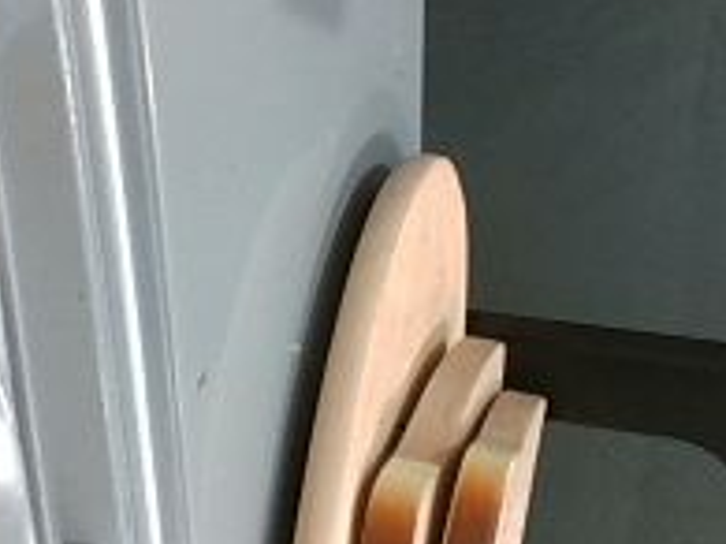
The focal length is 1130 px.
### What's the depth to point (318, 516)?
24.9 cm

### Is point (381, 504) nearer the camera than point (217, 139), or is it the reverse?
point (217, 139)

### What depth does the camera see point (359, 277) at?
26.3 cm

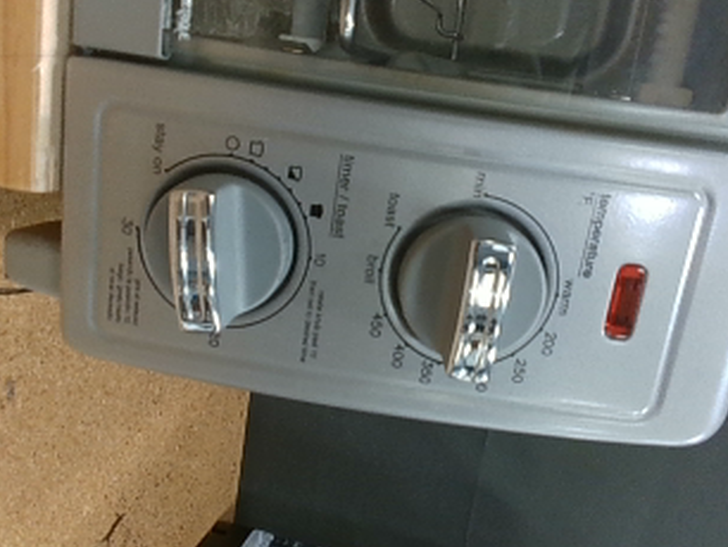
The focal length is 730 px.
### What's the depth to point (86, 338)?
19.3 cm

### What depth does the camera see point (567, 205) at?
17.2 cm

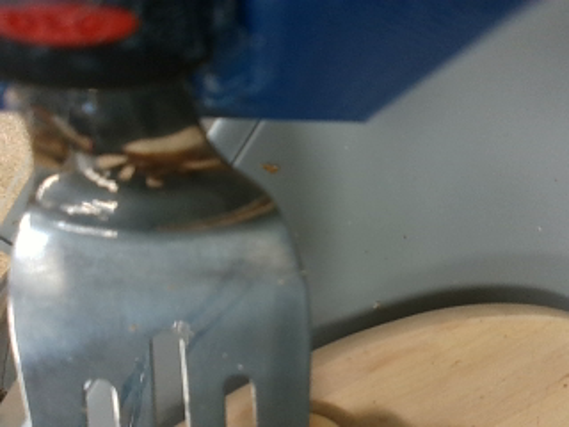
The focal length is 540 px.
### What's the depth to point (489, 40)?
14.0 cm

### What depth does the camera see point (440, 233) at?
14.9 cm

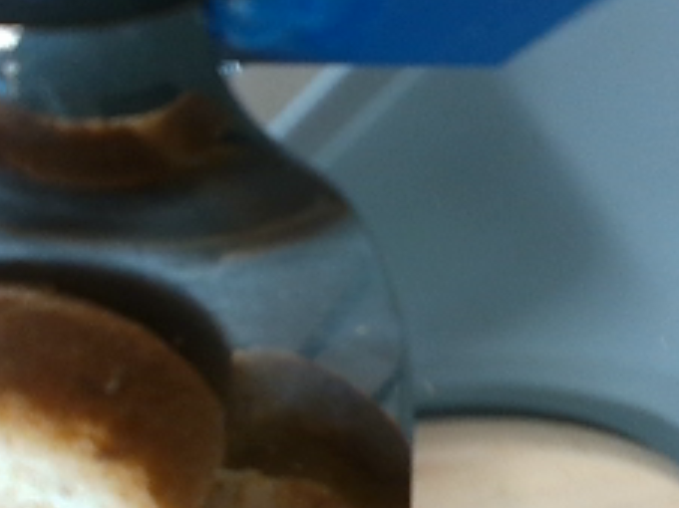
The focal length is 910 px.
### What's the depth to point (420, 425)?
19.0 cm

### What depth does the camera see point (557, 58) at?
16.0 cm

